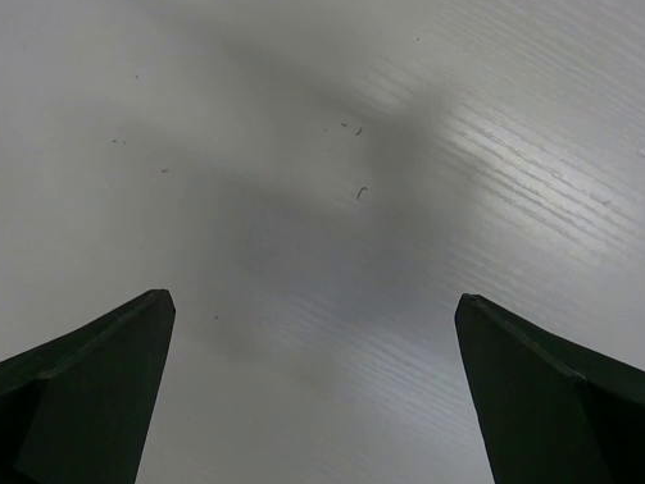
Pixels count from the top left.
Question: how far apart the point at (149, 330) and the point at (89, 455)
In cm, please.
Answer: 3.8

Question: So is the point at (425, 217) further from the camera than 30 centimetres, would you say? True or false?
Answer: False.

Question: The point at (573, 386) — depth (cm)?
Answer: 8.2

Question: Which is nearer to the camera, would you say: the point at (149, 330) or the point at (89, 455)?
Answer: point at (89, 455)

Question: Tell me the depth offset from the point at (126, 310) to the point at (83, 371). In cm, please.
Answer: -3.2

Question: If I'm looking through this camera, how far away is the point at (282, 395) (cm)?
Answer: 24.6

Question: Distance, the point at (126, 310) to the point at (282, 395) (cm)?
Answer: 13.6

